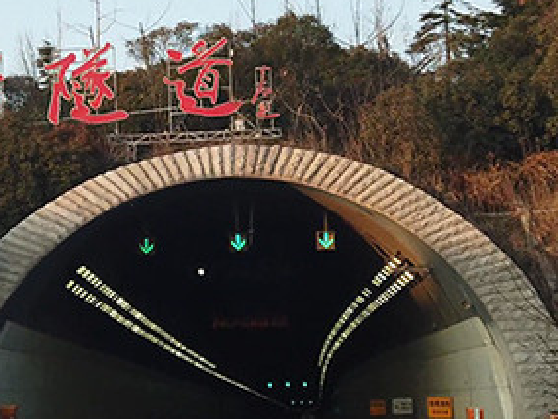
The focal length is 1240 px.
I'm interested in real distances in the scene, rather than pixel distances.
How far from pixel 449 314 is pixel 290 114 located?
19.3 m

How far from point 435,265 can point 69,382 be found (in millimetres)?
17307

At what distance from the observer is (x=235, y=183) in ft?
135

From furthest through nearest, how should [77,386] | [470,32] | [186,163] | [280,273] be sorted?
[470,32] → [280,273] → [77,386] → [186,163]

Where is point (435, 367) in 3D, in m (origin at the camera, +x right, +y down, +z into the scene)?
(5.91, 5.99, 47.97)

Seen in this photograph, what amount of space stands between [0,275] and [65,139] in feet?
27.4

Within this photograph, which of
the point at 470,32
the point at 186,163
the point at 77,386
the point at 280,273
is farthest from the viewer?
the point at 470,32

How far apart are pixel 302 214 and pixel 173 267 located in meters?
11.7

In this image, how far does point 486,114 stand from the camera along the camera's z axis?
45.8m

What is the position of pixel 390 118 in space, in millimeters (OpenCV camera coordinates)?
(4073, -3351, 46155)

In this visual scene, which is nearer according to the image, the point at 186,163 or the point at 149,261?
the point at 186,163

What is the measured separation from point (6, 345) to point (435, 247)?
14301 millimetres

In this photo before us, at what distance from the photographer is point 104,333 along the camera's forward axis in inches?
2224

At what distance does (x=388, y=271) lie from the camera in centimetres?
4489

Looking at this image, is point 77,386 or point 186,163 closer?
point 186,163

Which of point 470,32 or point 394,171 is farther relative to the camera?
point 470,32

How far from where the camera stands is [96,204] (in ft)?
129

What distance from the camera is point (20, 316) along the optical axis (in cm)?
4170

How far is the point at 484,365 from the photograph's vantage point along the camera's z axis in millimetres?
40074

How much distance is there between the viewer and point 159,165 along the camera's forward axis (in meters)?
39.8

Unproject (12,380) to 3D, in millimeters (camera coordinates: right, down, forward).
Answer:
(-8856, 5716, 40739)

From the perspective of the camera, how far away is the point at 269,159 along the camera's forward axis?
39790 millimetres

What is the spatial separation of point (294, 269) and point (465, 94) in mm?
16097
